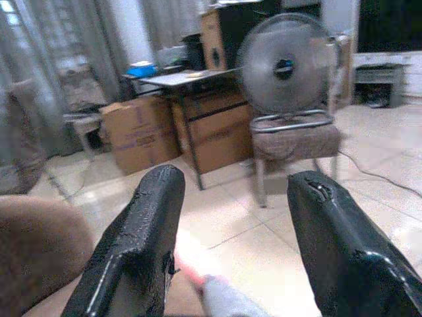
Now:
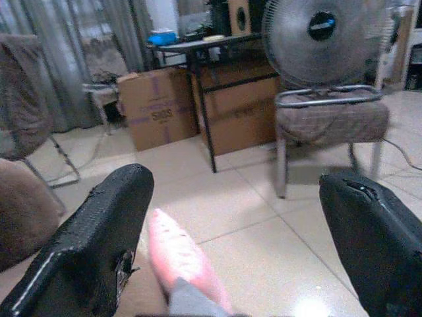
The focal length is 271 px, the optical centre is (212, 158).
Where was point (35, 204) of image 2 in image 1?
[77, 233]
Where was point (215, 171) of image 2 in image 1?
[203, 188]
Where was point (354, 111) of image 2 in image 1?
[314, 134]
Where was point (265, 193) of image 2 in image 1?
[249, 204]
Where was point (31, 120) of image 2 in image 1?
[34, 157]
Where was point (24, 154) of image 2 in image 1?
[28, 188]
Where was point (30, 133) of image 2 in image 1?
[34, 168]
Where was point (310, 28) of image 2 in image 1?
[274, 71]
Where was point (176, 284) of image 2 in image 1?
[206, 281]
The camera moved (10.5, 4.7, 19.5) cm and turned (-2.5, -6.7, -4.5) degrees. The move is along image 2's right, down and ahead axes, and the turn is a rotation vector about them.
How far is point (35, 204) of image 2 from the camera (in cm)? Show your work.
Match in image 1: (77, 233)
Lens distortion: small
Corrected for the turn = (77, 233) rotated by (2.5, 6.7, 4.5) degrees = (111, 208)
Disparity in x = 111 − 35 = 76 px
Pixels from centre = 111 − 212 = -101 px
Depth = (focal length × move right − pixels from centre × move ahead) / disparity = (271 × 10.5 − (-101) × 19.5) / 76 = (2845.5 − (-1969.5)) / 76 = 4815 / 76 = 63.4 cm
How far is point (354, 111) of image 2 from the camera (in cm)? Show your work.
Match in image 1: (314, 134)
Lens distortion: small
Corrected for the turn = (314, 134) rotated by (2.5, 6.7, 4.5) degrees = (355, 130)
Disparity in y = 130 − 111 = 19 px
Pixels from centre = 130 − 158 = -28 px
Depth = (focal length × move down − pixels from centre × move ahead) / disparity = (271 × 4.7 − (-28) × 19.5) / 19 = (1273.7 − (-546)) / 19 = 1819.7 / 19 = 95.8 cm
